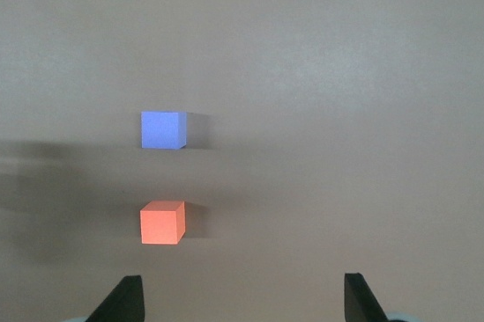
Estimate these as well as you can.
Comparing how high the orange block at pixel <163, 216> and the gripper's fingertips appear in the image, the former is higher.
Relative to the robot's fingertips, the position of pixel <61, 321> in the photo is lower.
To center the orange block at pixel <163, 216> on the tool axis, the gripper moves 160 mm left and 91 mm down.
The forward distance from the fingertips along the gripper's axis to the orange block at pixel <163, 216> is 408 mm.
